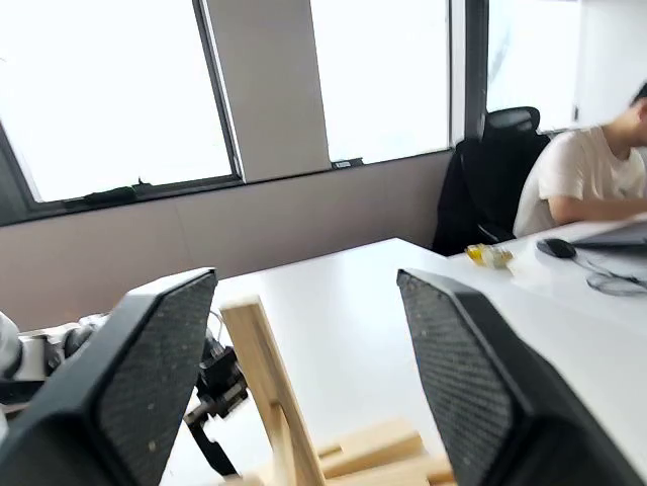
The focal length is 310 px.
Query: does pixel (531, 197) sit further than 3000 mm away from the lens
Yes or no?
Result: No.
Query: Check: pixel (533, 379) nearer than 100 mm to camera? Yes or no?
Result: Yes.
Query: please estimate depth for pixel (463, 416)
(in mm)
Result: About 67 mm.
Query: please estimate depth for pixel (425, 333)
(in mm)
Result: About 84 mm.
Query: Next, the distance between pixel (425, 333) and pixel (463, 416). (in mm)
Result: About 22 mm.
